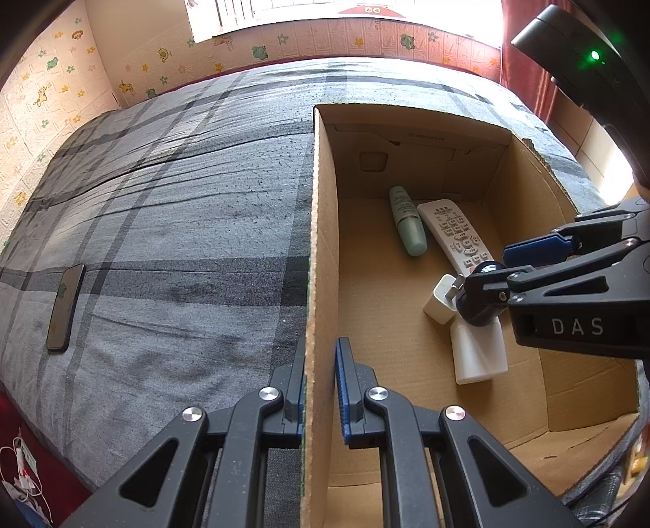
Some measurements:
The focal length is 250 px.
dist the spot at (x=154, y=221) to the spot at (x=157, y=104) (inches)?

28.8 in

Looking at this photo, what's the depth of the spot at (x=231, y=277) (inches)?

9.3 in

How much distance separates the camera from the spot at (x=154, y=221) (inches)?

11.7 in

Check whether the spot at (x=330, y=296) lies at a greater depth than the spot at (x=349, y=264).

no

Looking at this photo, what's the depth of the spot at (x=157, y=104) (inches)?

23.5 in

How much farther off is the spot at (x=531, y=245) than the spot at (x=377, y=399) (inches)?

1.7 in

